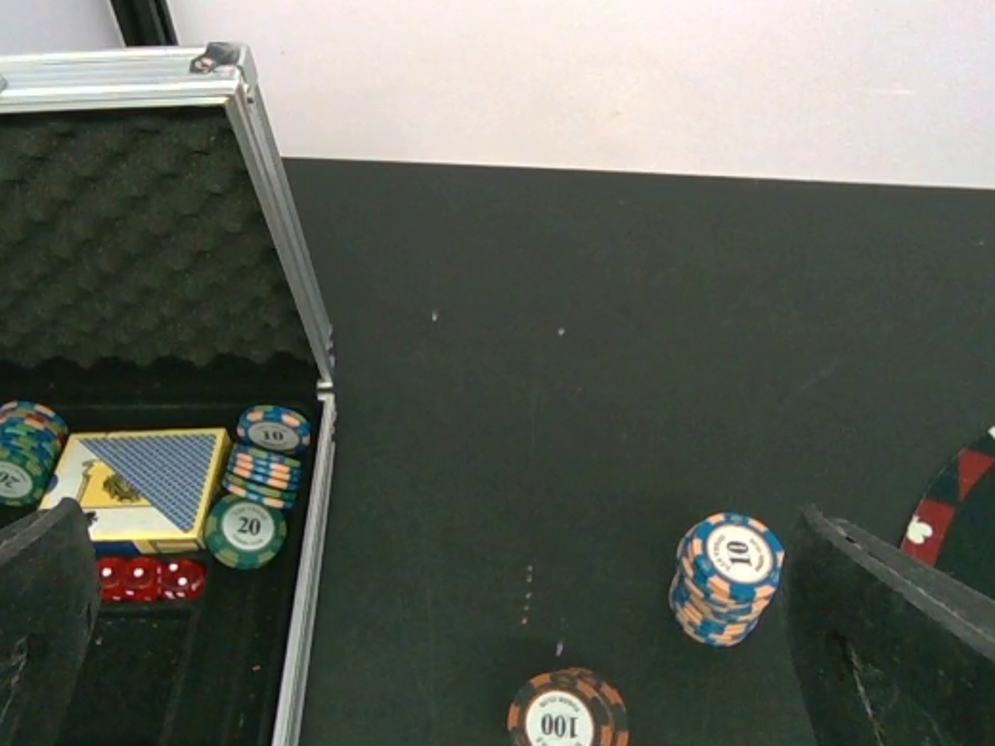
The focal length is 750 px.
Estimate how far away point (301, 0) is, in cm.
56.1
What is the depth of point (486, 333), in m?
0.499
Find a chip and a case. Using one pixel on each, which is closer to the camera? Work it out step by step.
Chip: at (243, 530), depth ≈ 37.3 cm
Case: at (64, 232), depth ≈ 33.7 cm
Compare the depths: 33.7 < 37.3
Answer: case
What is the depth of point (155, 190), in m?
0.315
